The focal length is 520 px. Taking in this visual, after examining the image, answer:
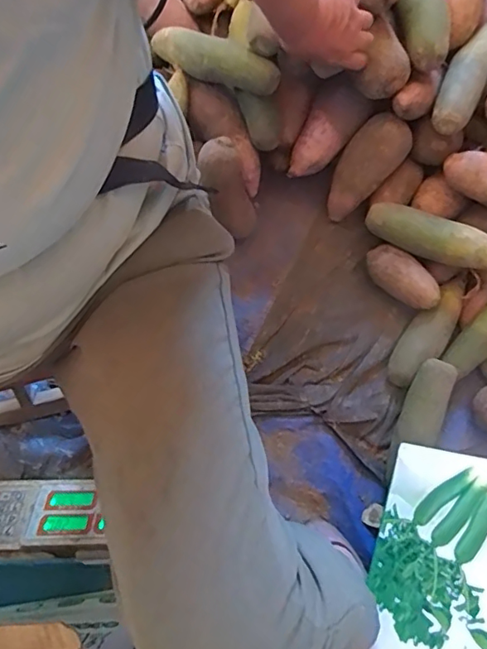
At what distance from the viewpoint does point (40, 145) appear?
0.219 metres

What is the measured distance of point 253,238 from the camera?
793 mm

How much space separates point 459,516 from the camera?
1.793 feet

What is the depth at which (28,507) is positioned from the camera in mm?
675

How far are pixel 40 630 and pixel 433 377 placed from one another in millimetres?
531

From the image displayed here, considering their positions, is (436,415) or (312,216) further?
(312,216)

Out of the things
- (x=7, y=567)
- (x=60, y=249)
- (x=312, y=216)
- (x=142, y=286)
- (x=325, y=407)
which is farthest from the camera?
(x=312, y=216)

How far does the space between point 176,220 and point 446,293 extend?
476 mm

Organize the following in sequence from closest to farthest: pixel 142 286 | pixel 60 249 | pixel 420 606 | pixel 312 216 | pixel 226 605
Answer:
pixel 226 605
pixel 60 249
pixel 142 286
pixel 420 606
pixel 312 216

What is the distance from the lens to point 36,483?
2.310 feet

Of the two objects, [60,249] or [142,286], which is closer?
[60,249]

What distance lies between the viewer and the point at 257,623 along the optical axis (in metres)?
0.279

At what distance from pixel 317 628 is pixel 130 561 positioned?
0.122 m

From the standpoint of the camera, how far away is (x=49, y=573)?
1.986 feet

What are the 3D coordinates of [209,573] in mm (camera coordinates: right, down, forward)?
(-19, 135, 281)

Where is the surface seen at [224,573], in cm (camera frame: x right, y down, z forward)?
(-1.1, 13.5, 28.0)

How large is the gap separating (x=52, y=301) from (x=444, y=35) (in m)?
0.593

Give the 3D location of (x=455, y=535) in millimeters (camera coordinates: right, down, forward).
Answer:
(222, 221, 541)

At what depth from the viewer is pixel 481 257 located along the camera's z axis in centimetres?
67.1

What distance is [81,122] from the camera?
237 millimetres

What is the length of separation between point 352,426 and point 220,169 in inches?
15.69

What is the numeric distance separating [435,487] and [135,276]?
417mm

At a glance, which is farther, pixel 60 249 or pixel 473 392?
pixel 473 392
